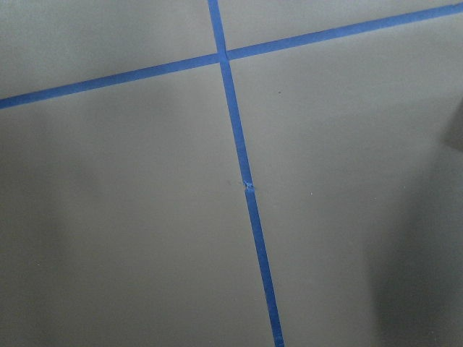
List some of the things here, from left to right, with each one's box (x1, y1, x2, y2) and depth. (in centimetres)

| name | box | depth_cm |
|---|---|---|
| blue tape | [0, 53, 218, 109] | 35.3 |
| blue tape | [208, 0, 284, 347] | 34.9 |
| blue tape | [227, 3, 463, 60] | 33.8 |

